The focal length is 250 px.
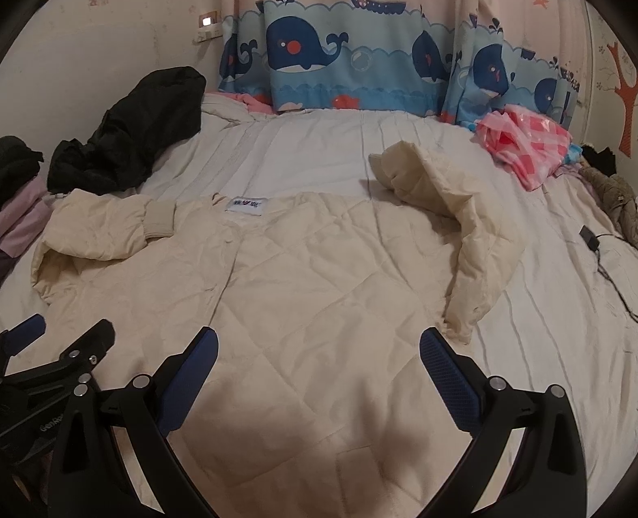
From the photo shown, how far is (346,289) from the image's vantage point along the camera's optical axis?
245mm

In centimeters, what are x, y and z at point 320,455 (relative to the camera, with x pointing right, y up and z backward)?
(0.1, -14.1, -13.8)

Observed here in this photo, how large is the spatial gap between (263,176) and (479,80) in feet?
2.678

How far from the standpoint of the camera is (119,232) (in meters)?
0.278

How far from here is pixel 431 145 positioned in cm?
56.9

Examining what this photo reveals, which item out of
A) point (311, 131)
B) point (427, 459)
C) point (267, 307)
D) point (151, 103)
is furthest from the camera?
point (311, 131)

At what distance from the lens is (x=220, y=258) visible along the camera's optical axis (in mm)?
288

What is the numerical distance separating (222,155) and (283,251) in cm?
44.6

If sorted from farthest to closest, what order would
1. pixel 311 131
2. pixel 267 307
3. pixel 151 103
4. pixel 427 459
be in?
1. pixel 311 131
2. pixel 151 103
3. pixel 267 307
4. pixel 427 459

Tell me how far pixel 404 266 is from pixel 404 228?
78mm

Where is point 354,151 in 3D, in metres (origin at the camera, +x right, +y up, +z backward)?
(0.084, 0.255, -0.551)

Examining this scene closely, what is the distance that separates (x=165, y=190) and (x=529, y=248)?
0.755m

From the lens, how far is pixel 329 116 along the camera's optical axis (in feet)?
2.385

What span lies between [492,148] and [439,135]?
0.164 m

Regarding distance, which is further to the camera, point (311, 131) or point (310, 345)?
point (311, 131)

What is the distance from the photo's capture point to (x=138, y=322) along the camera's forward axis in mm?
204

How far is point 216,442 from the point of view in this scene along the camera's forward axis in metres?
0.138

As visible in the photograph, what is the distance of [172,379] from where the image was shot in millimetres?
67

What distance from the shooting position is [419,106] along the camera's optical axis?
778 mm

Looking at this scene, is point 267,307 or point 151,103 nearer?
point 267,307

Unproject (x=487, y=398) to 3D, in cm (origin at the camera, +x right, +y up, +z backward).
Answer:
(5.4, -4.5, -5.7)

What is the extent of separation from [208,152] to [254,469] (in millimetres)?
696

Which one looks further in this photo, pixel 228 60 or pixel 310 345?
pixel 228 60
